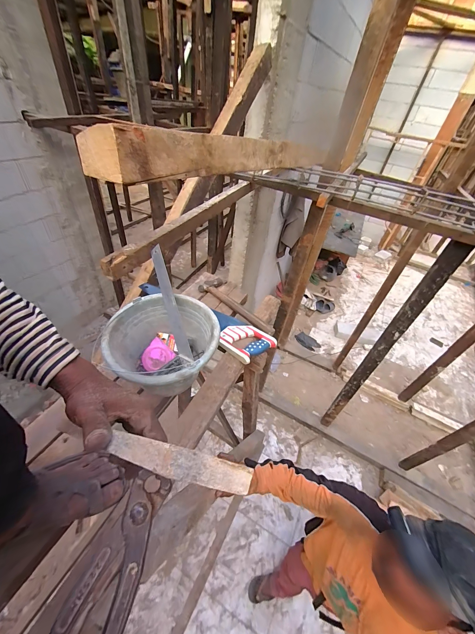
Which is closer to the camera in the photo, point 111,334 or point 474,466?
point 111,334

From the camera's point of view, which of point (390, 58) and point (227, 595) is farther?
point (227, 595)

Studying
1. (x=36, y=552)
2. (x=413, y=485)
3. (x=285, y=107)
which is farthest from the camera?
(x=413, y=485)

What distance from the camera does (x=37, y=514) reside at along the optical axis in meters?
0.411

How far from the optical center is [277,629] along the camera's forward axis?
1.383 m

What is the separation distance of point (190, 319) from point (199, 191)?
0.590 meters

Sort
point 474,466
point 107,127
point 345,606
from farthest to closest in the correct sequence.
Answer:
1. point 474,466
2. point 345,606
3. point 107,127

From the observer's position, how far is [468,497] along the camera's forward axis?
1823 millimetres

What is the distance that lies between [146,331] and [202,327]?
0.149m

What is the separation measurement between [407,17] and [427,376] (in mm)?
2167

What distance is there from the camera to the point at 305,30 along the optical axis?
1.123 metres

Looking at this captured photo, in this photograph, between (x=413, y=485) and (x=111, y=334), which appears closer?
(x=111, y=334)

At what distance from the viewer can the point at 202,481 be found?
169 millimetres

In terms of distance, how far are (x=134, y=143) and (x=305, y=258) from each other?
3.499 feet

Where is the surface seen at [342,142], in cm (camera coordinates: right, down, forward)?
(39.0, -64.7, 86.6)

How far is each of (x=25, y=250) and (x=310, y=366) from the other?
8.221 ft

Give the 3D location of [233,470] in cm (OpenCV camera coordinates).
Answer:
(-0.2, 10.7, 18.6)

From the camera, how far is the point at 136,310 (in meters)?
0.609

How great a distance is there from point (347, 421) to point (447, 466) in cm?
79.2

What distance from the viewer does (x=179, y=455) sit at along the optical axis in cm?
16.5

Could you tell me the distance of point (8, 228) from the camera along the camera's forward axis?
1.579 meters

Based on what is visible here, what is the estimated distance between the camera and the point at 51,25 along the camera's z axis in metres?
1.154

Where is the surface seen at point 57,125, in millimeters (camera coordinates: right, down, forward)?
(-940, -1013, 1265)
